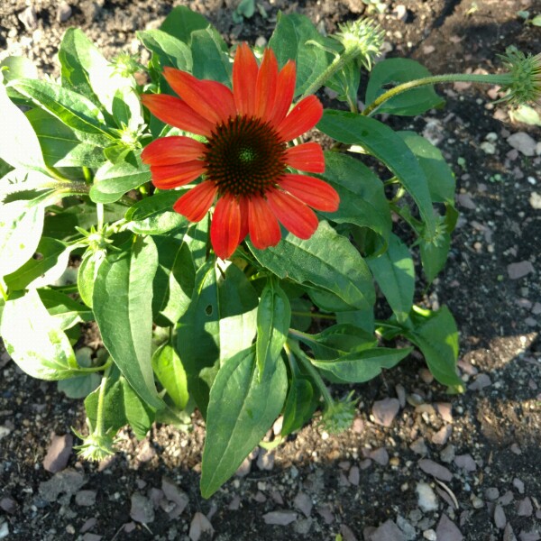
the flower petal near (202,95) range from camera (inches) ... 15.9
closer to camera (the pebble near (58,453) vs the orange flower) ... orange flower
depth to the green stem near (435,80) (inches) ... 16.6
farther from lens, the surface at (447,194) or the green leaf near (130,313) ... surface at (447,194)
